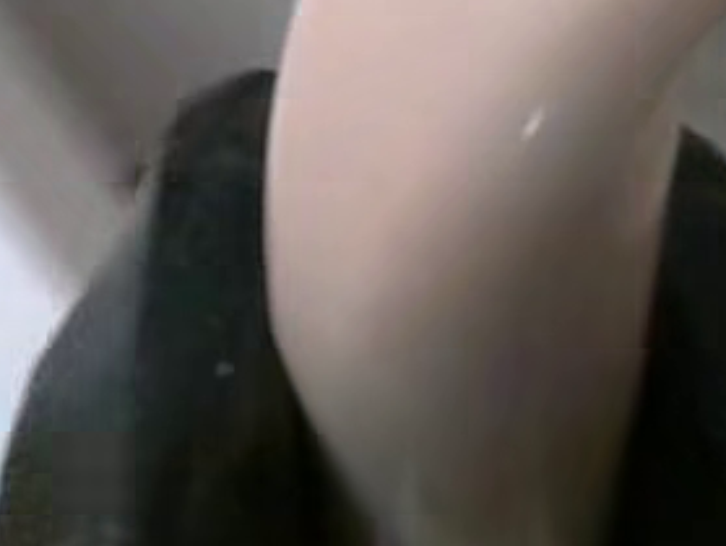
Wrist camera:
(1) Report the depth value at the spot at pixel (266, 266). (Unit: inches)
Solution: Around 2.4 inches
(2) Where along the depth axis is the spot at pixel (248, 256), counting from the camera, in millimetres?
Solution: Around 62 millimetres
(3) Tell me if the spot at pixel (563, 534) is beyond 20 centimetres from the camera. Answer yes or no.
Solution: No
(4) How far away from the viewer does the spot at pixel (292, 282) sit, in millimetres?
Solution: Around 58 millimetres
